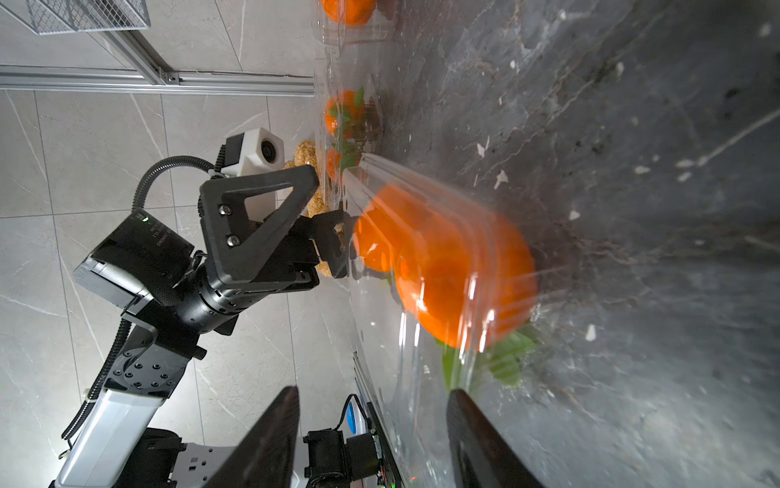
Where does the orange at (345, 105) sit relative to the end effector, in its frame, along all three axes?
left by 1.6 inches, then up by 3.2 inches, then forward by 11.8 inches

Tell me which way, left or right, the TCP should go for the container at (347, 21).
left

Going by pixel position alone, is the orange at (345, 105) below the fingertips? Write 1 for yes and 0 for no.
0

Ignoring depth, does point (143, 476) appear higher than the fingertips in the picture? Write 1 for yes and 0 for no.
0

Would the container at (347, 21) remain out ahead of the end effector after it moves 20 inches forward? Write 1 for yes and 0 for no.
0

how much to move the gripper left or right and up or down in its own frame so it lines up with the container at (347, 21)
left by 1.2 inches, then up by 5.9 inches

